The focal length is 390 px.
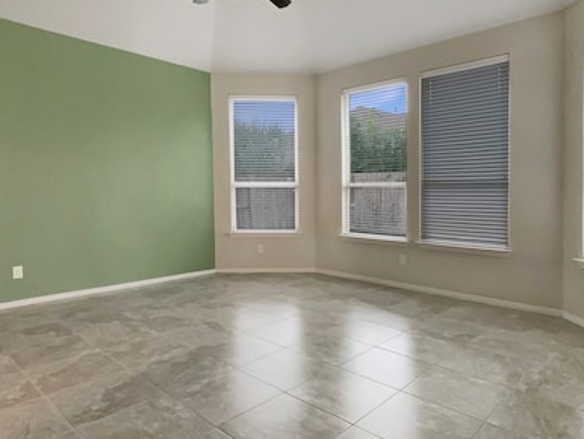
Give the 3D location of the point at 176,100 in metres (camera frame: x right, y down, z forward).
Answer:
(-1.55, -1.61, 5.24)

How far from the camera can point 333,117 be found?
528cm

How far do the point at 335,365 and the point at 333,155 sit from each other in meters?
3.27

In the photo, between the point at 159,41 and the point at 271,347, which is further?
the point at 159,41

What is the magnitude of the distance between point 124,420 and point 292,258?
3.76 meters

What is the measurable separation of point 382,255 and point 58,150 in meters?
3.99

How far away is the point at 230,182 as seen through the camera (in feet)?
18.6

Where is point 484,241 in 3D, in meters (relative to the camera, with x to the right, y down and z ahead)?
(2.09, 0.23, 4.07)

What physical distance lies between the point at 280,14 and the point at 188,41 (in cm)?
125

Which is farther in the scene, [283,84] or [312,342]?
[283,84]

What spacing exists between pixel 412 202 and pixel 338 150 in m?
1.28

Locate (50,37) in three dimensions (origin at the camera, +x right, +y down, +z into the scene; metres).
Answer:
(-2.59, -1.97, 4.24)

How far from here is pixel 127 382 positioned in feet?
8.22

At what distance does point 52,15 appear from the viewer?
4.06 m

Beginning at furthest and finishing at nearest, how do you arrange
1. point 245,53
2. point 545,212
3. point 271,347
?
1. point 245,53
2. point 545,212
3. point 271,347

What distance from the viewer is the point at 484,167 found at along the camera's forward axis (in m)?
4.01

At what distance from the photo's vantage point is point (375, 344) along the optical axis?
3027 mm

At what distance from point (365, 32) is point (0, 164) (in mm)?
4150

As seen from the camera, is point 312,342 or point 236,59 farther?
point 236,59

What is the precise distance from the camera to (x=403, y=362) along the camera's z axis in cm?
269

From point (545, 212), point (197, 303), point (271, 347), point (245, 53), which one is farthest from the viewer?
point (245, 53)

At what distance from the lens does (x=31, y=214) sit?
423cm

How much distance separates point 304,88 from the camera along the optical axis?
5.49m
